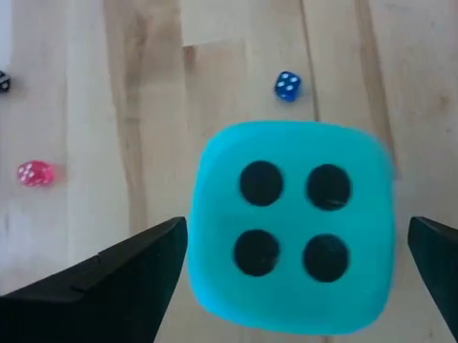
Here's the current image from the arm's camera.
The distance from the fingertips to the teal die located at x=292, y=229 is 0.006 m.
